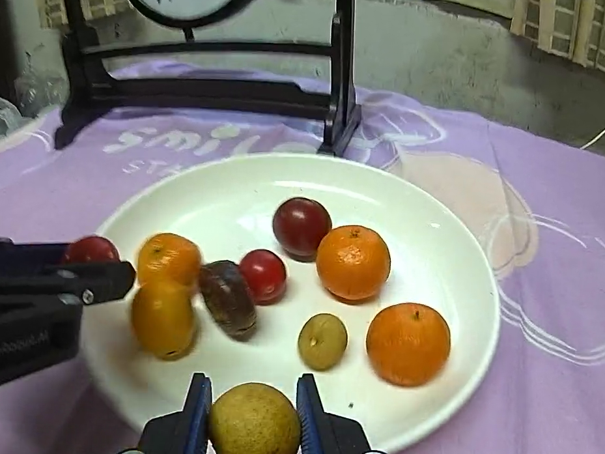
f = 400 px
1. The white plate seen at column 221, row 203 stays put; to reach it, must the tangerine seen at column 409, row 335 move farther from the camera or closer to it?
Farther
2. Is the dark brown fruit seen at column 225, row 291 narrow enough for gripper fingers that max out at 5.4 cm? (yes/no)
Yes
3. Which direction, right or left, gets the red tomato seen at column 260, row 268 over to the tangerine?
Right
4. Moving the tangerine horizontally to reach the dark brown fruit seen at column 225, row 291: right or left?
Left
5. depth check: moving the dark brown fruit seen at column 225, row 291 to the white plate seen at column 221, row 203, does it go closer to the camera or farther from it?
Farther
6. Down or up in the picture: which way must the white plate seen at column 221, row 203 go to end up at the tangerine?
Down
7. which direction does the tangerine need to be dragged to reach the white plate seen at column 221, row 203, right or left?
Left
